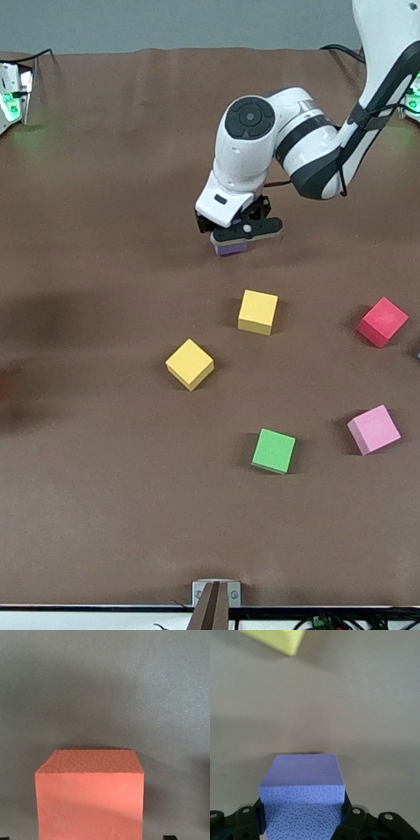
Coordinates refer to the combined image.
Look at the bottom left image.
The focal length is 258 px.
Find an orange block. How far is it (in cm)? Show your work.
Location: (90, 813)
Edge pixels: (37, 810), (142, 810)
Size in the image = 142 - 37 = 105 px
True size: about 5.5 cm
Distance from the camera = focal length * true size / size in the image = 258 * 5.5 / 105 = 13.5 cm
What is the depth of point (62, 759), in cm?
16.4
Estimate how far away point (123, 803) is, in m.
0.132
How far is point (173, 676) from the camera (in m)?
0.178
